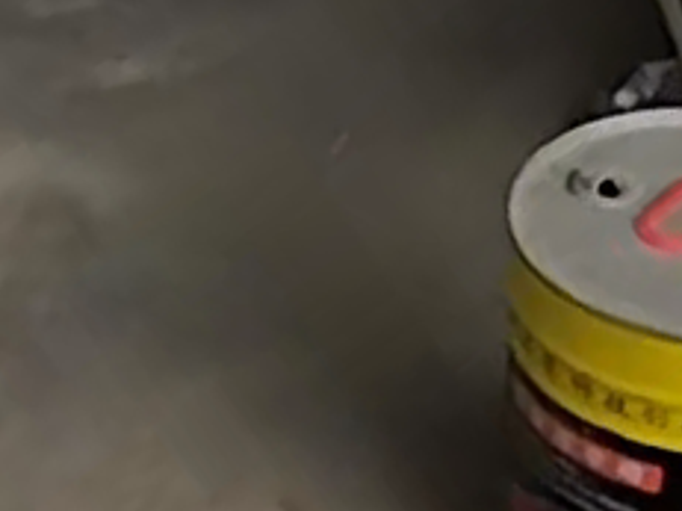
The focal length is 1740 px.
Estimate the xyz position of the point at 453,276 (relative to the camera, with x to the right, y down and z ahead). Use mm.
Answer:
(104, 19, 1609)

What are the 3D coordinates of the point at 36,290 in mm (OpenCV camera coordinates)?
(-275, 32, 1584)

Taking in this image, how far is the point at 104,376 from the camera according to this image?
4.922ft

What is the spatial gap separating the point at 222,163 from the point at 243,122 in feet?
0.165

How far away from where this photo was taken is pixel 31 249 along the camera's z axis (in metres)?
1.620

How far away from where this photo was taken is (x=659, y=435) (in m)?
1.058

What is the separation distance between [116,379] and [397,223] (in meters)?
0.359

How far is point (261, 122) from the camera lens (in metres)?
1.800

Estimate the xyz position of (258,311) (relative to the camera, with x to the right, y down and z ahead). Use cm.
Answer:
(-7.3, 5.0, 155.2)

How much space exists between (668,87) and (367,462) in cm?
52.7

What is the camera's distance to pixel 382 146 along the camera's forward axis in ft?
5.667

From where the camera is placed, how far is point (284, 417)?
1.397 meters

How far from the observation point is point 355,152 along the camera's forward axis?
175.8cm

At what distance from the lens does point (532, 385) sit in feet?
3.671

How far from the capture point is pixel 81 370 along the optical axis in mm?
1508
